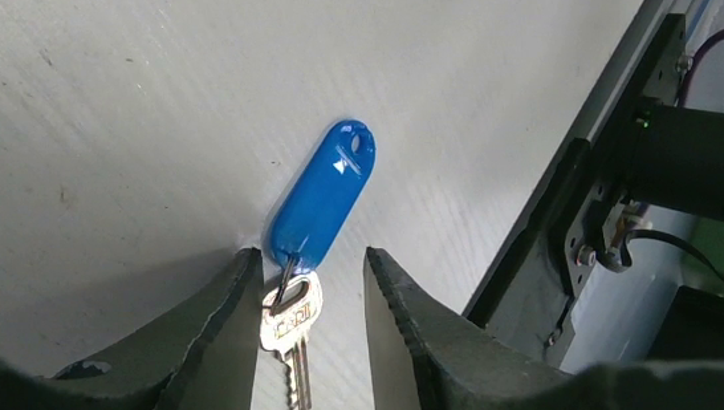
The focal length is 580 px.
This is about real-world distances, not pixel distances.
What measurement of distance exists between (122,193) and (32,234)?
21 millimetres

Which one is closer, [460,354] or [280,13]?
[460,354]

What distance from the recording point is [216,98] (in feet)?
0.455

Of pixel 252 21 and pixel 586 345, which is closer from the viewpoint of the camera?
pixel 252 21

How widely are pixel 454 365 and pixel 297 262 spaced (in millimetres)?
93

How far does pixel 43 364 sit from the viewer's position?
0.399 feet

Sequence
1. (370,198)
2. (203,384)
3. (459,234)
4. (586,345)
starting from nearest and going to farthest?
(203,384) < (370,198) < (459,234) < (586,345)

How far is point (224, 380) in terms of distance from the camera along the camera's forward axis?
7.6 cm

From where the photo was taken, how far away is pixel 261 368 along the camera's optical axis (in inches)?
6.82

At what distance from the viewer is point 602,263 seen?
389mm

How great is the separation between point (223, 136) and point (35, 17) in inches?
2.02

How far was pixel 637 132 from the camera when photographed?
35.7 cm

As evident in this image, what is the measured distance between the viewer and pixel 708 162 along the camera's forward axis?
1.094 ft

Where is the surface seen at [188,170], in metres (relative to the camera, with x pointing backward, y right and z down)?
(-0.138, -0.042, -0.008)

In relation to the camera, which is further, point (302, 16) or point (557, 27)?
point (557, 27)

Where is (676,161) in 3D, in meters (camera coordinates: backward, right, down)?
(-0.343, 0.181, -0.025)

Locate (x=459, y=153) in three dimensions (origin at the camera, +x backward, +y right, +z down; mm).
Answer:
(-229, 38, -20)

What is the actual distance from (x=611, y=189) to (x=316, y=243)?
25.7cm

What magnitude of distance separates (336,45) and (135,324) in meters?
0.093

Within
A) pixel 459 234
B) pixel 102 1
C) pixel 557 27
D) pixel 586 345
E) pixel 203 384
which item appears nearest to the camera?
pixel 203 384

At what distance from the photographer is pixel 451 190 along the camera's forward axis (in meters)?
0.233

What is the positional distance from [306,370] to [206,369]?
11.9 cm

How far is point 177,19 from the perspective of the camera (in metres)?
0.125
